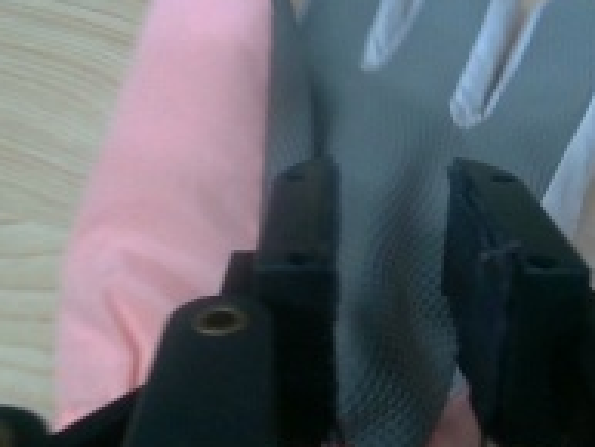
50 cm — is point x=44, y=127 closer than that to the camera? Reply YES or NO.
YES
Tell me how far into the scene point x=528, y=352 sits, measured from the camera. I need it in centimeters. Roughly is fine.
8
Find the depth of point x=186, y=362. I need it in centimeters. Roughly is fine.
7
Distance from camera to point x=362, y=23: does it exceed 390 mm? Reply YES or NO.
NO
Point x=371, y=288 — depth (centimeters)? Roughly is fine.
10
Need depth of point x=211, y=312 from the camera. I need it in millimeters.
74
